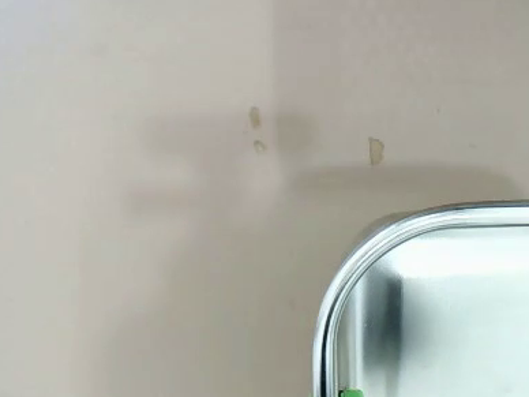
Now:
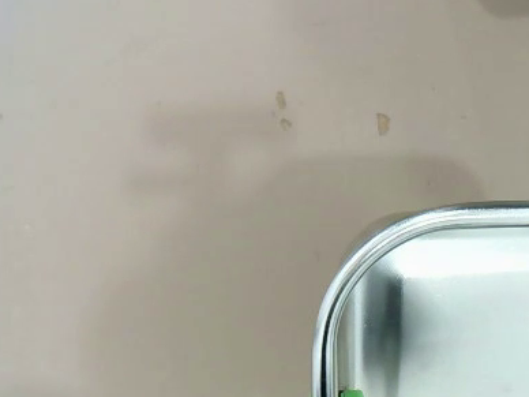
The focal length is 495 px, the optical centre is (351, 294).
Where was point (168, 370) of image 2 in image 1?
out of view
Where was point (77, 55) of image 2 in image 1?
[34, 56]
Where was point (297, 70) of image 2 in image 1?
[278, 81]
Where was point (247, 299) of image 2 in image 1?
[210, 347]
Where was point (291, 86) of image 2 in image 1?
[269, 100]
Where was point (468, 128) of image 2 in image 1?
[478, 159]
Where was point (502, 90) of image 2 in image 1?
[520, 115]
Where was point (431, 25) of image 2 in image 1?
[440, 33]
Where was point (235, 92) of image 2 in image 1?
[204, 104]
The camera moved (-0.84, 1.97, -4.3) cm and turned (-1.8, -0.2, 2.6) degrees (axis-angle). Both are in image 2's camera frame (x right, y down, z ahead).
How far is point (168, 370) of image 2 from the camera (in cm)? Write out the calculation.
Same point in image 1: out of view, so can't triangulate
Estimated depth ≈ 30.0 cm
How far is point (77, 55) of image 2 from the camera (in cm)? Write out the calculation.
Same point in image 1: (34, 56)
Lens distortion: too large to triangulate
Estimated depth ≈ 24.6 cm
